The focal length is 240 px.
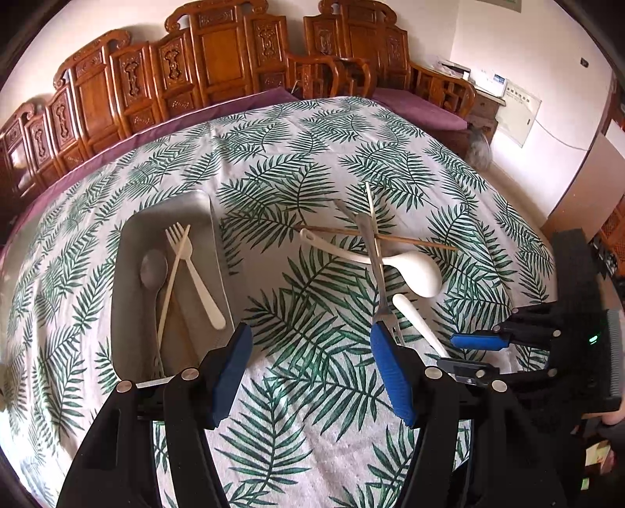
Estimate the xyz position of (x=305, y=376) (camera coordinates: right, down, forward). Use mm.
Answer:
(-6, 97, 196)

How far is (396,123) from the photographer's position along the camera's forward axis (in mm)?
514

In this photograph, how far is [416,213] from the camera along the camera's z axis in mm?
315

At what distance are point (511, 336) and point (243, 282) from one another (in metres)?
0.270

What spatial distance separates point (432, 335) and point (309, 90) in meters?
1.018

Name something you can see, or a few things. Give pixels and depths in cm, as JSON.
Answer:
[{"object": "pale chopstick", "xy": [171, 281], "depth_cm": 23.4}, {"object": "grey tray", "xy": [129, 250], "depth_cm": 22.5}, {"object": "metal spoon", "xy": [152, 270], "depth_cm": 23.3}, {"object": "white fork", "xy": [191, 266], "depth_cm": 24.8}]

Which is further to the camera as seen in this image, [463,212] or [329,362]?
[463,212]

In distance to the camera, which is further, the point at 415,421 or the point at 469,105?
the point at 469,105

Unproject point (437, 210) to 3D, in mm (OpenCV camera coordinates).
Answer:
(190, -85, 323)

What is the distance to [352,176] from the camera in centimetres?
35.8

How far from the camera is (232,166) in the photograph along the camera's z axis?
37.5 cm

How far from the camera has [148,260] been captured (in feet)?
0.779

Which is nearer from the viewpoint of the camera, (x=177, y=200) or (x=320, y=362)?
(x=320, y=362)

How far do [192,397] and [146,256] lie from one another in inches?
9.50

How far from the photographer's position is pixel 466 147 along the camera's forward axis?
100.9cm

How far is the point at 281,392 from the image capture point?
0.612 feet

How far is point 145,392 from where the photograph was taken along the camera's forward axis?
66mm

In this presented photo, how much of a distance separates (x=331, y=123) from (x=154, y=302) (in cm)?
50.2
